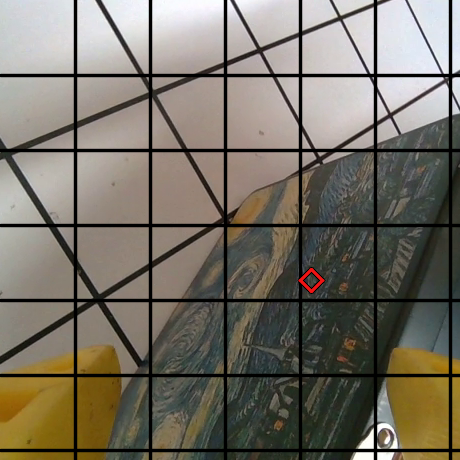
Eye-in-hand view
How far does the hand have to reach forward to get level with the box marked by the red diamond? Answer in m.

0.054 metres

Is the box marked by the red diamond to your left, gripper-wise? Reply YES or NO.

NO

